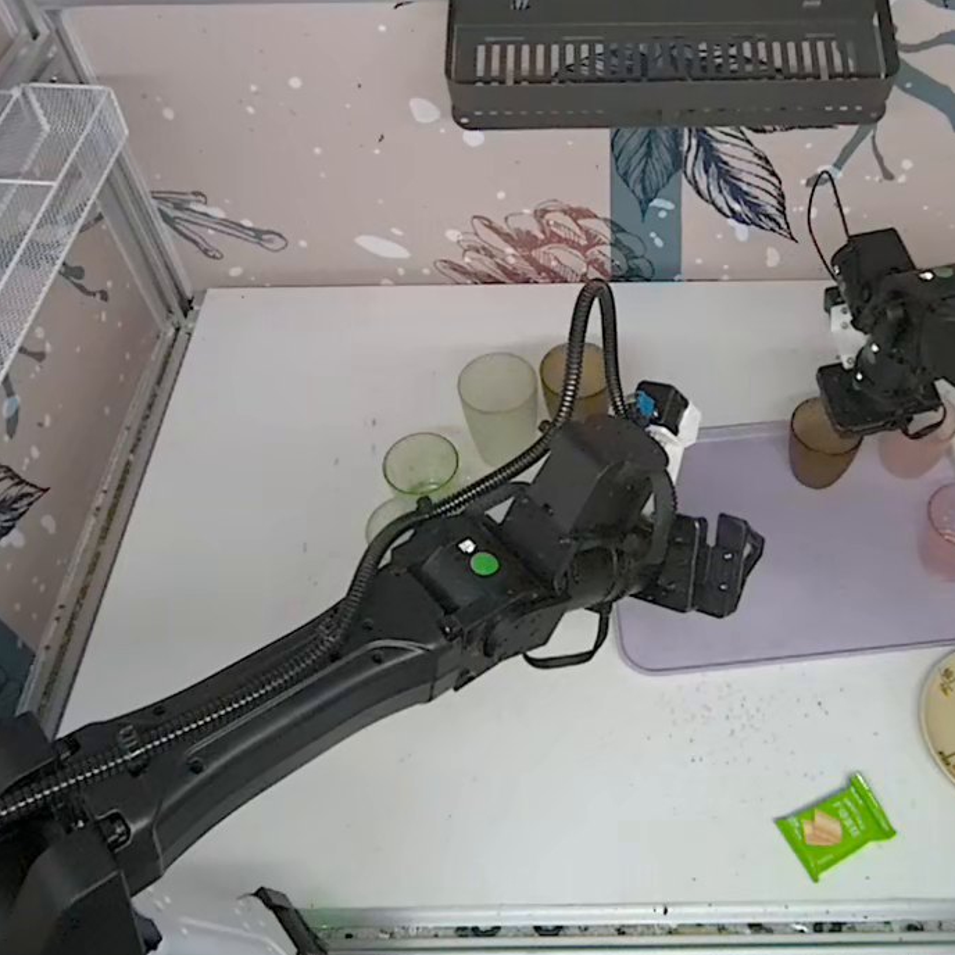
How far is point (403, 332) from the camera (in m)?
1.248
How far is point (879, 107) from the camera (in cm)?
91.8
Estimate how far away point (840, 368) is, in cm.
93.6
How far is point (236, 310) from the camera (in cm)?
123.2
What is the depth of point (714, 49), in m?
1.075
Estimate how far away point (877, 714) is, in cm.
89.5
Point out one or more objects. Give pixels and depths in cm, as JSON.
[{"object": "pink smooth glass", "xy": [952, 546], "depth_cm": 92.2}, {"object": "black corrugated cable hose", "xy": [544, 440], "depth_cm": 58.6}, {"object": "lilac plastic tray", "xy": [843, 567], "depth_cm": 98.5}]
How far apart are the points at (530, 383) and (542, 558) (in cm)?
44.9
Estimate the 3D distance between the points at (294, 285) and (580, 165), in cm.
39.4
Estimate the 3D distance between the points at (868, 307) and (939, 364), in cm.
8.4
